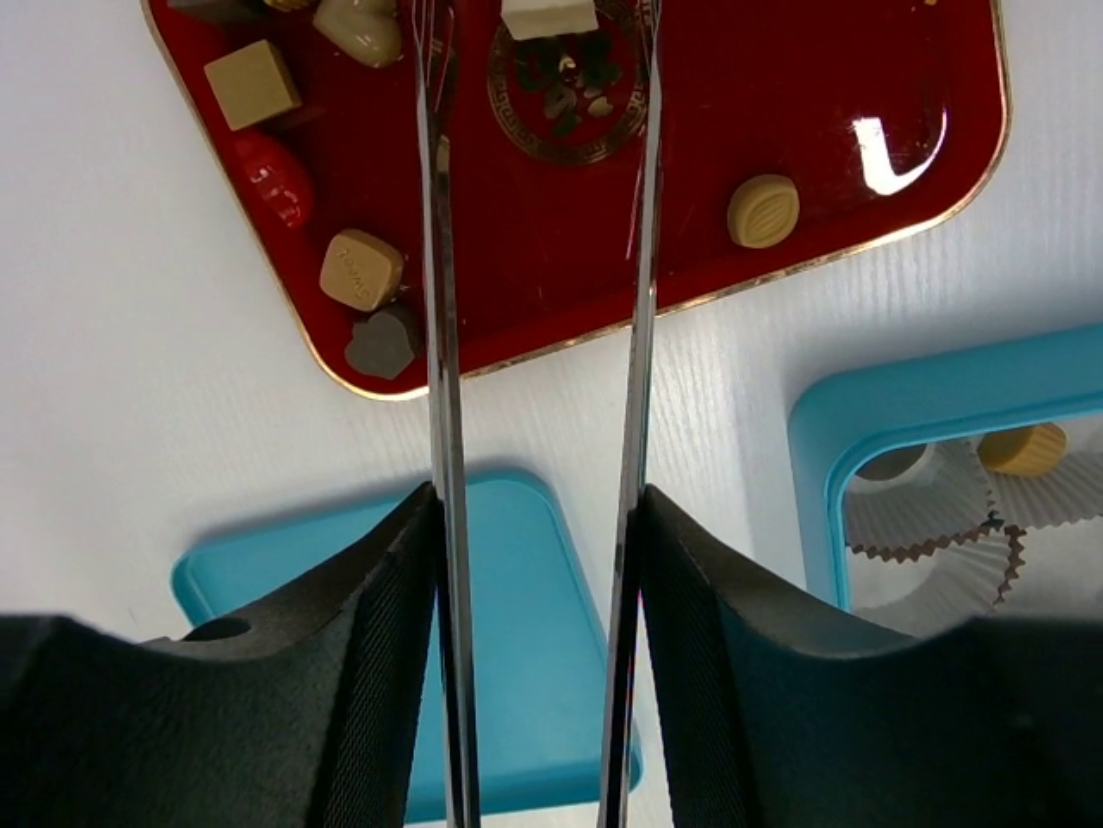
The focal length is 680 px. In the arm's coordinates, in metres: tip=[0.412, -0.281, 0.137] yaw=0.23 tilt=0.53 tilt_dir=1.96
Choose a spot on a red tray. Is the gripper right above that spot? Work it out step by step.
Red tray: at (771, 81)
Spot straight below the gripper: (569, 359)
Error right in the image ≈ 0.064 m
Error up in the image ≈ 0.096 m
Image right, in the arm's axes = (cos(yaw), sin(yaw)) = (cos(0.23), sin(0.23)) = (0.974, 0.228)
Image up, in the arm's axes = (-sin(yaw), cos(yaw)) = (-0.228, 0.974)
Move = error right · image right + error up · image up = 0.064 · (0.974, 0.228) + 0.096 · (-0.228, 0.974) = (0.040, 0.108) m
New position = tip + move = (0.412, -0.281) + (0.040, 0.108) = (0.452, -0.173) m
Distance to move = √(0.040² + 0.108²) = 0.115 m
Lined up (within 0.02 m)? 0.115 ≥ 0.02, so no
